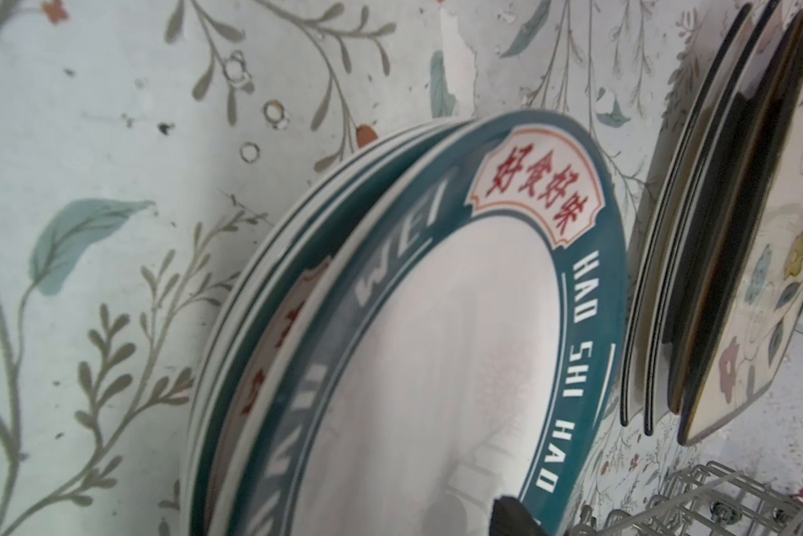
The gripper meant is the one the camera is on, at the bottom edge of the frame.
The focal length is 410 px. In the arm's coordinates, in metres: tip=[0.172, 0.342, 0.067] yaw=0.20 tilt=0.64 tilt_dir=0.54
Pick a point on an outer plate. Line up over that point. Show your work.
Outer plate: at (655, 255)
Spot straight below the gripper: (288, 419)
Error right in the picture ≈ 0.208 m
Error up in the picture ≈ 0.030 m
Picture right, in the arm's axes = (cos(yaw), sin(yaw)) = (cos(0.20), sin(0.20)) = (0.980, 0.199)
Picture up, in the arm's axes = (-sin(yaw), cos(yaw)) = (-0.199, 0.980)
Move = error right · picture right + error up · picture up = 0.208 · (0.980, 0.199) + 0.030 · (-0.199, 0.980) = (0.198, 0.071) m
New position = tip + move = (0.172, 0.342) + (0.198, 0.071) = (0.370, 0.413) m
Distance to move = √(0.198² + 0.071²) = 0.210 m
Lined up already (within 0.02 m)? 0.210 ≥ 0.02, so no
